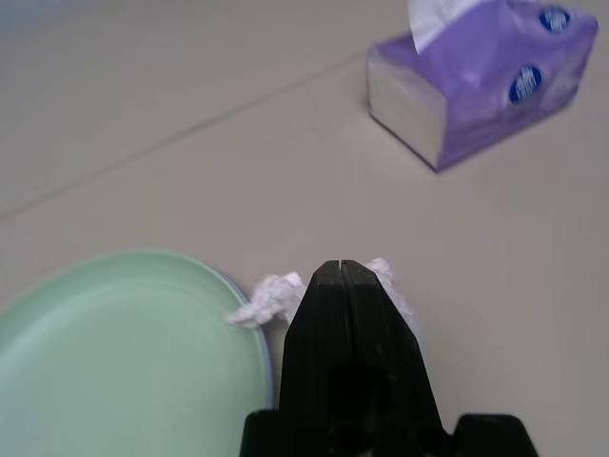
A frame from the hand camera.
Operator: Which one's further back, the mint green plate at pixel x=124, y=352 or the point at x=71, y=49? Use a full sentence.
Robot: In terms of distance to the camera, between the mint green plate at pixel x=124, y=352 and the point at x=71, y=49 the larger belongs to the point at x=71, y=49.
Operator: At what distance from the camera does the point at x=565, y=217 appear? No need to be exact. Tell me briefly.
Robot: The camera depth at the point at x=565, y=217 is 22 cm.
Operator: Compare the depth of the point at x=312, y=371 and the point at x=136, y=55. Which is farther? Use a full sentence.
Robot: Ranking the point at x=312, y=371 and the point at x=136, y=55 by depth, the farther comes out as the point at x=136, y=55.
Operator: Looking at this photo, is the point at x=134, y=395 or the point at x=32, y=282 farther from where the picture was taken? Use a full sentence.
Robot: Of the pair the point at x=134, y=395 and the point at x=32, y=282, the one farther out is the point at x=32, y=282.
